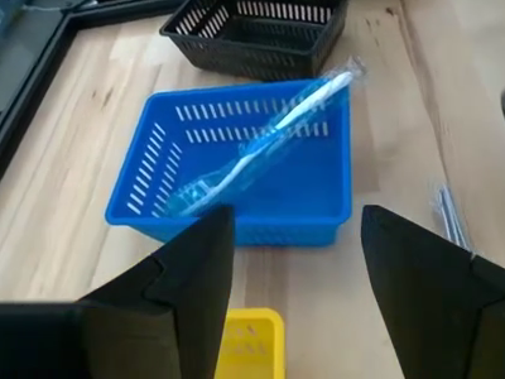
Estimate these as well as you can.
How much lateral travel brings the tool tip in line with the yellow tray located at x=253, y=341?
16 mm to the left
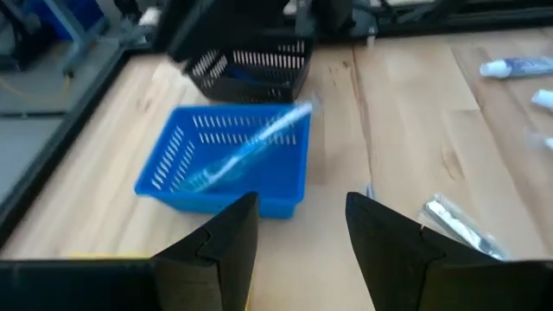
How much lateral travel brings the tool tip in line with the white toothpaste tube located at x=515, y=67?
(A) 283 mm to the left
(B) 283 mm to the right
(B)
